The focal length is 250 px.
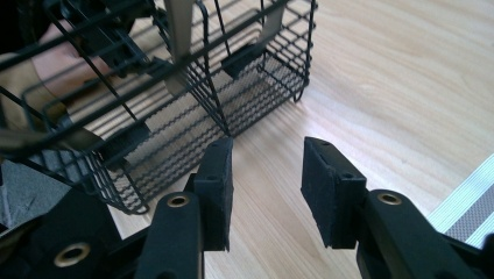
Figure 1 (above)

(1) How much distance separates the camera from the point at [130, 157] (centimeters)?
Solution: 26.5 cm
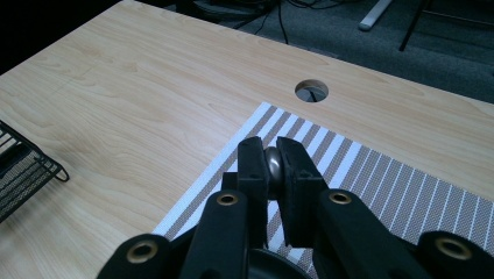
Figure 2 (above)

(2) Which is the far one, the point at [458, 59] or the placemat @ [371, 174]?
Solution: The point at [458, 59]
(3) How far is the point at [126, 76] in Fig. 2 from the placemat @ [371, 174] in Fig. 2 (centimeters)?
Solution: 42.5 cm
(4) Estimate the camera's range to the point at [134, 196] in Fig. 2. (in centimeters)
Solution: 31.5 cm
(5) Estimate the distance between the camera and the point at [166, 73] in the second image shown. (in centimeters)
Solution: 44.7 cm
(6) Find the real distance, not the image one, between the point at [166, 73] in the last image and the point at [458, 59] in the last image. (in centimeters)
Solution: 149.8 cm
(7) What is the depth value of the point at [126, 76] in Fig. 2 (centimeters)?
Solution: 45.3 cm
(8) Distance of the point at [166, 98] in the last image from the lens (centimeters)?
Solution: 40.9 cm
